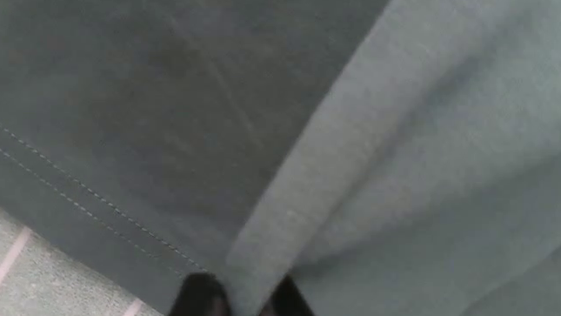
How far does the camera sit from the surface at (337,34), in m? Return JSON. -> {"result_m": 0.20}
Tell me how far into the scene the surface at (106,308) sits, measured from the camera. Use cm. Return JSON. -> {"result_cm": 24}
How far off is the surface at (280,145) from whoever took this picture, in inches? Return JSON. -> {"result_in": 8}
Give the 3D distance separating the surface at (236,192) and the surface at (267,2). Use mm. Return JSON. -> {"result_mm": 54}
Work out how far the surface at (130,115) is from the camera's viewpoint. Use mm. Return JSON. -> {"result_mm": 210}
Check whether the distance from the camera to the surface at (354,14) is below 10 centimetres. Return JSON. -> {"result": false}
